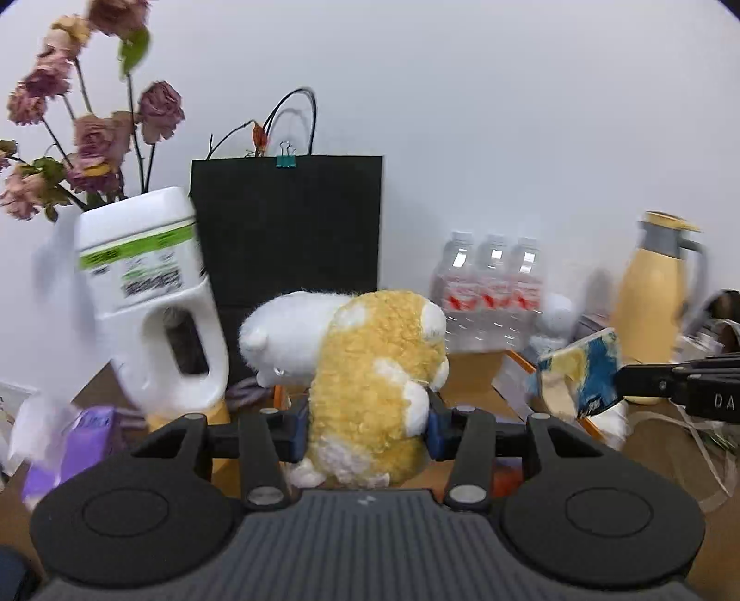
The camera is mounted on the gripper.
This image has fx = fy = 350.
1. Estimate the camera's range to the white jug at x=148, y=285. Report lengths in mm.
About 240 mm.
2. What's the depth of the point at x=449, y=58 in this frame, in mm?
About 433 mm.
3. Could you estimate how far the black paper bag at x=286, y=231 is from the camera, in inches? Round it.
About 16 in.
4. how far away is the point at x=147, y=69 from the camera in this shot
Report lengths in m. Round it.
About 0.38 m.
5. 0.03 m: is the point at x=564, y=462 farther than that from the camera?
Yes.
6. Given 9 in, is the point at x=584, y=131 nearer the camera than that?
No.
